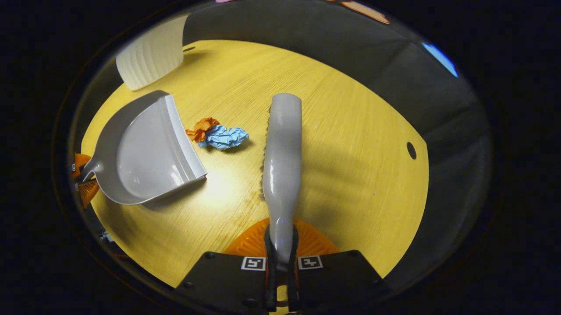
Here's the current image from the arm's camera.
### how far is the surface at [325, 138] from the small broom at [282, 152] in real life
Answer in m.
approx. 0.117 m

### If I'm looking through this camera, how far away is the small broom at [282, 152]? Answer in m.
approx. 0.106 m

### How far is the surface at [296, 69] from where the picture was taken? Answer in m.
approx. 0.227 m

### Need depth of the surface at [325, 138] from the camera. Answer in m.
approx. 0.195 m

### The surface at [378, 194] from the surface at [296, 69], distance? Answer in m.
approx. 0.308 m

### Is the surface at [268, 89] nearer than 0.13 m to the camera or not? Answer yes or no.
no

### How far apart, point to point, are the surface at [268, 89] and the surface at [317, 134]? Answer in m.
approx. 0.118 m

